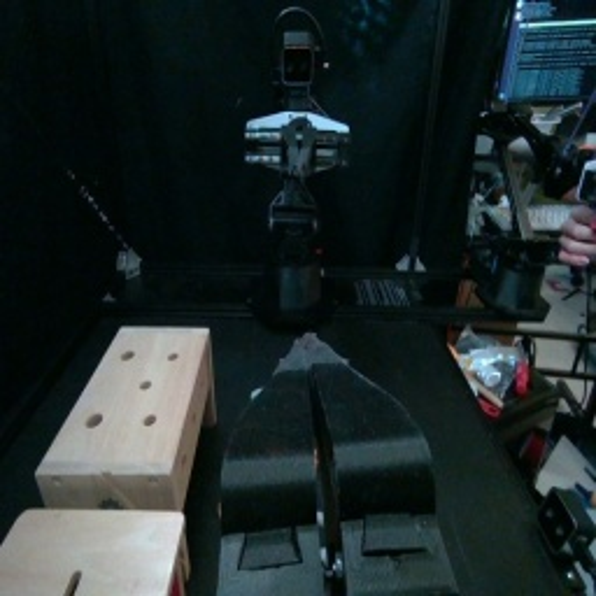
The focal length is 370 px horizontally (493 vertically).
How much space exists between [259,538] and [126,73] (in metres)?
1.011

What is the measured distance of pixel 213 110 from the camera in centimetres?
90.7

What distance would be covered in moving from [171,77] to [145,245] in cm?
33.7

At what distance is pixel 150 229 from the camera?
99.0cm

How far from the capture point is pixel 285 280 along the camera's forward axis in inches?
31.18

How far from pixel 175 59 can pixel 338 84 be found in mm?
396

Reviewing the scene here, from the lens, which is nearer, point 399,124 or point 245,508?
point 245,508

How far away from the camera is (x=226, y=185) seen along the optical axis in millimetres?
959

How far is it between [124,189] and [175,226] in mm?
146

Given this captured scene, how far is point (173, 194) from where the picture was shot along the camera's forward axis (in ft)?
3.161

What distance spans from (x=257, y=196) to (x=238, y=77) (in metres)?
0.220

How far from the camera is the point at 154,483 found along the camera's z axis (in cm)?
34.9

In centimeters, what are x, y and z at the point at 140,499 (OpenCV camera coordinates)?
(-15.5, 14.5, 35.5)

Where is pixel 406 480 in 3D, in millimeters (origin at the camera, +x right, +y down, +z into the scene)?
(21, 26, 71)

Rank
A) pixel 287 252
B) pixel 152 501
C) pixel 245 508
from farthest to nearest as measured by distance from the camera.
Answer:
pixel 287 252, pixel 152 501, pixel 245 508

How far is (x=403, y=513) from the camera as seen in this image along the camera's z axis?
0.071 metres

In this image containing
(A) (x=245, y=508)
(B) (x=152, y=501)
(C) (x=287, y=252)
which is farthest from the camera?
(C) (x=287, y=252)

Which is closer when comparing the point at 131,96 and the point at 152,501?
the point at 152,501

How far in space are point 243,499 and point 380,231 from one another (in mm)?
978

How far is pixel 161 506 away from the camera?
358 mm

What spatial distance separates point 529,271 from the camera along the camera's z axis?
825 millimetres

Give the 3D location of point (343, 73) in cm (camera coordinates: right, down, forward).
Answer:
(10.9, -42.1, 89.3)

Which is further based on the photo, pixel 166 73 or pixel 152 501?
pixel 166 73
